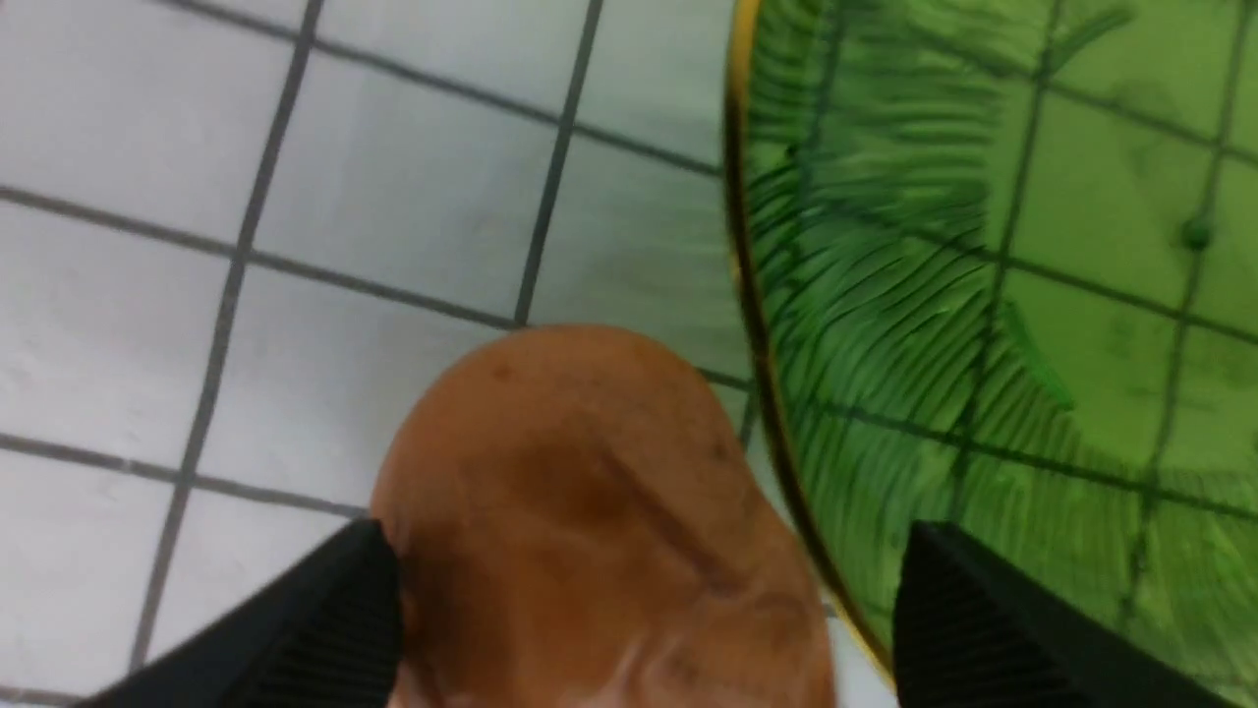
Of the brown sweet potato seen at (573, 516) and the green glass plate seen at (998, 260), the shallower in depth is the brown sweet potato.
